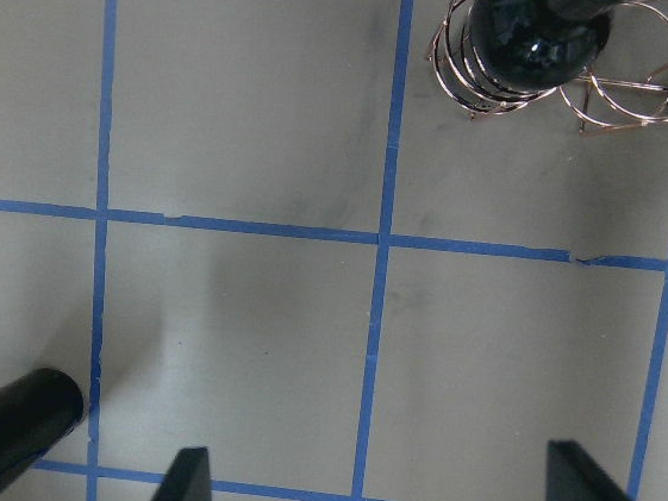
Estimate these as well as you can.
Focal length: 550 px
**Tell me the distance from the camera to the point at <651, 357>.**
Approximately 460 mm

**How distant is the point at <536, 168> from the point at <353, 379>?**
Approximately 235 mm

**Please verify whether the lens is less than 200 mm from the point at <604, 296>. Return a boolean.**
False

